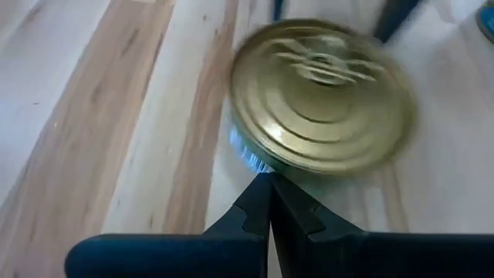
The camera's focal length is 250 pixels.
Q: teleop here, will the lid seen at column 323, row 107 fit between the pads at 5 centimeters open? Write 1 for yes and 0 for no.
A: 0
Q: what is distance of the lid seen at column 323, row 107 to the camera
Tell me briefly.
A: That's 10.6 centimeters.
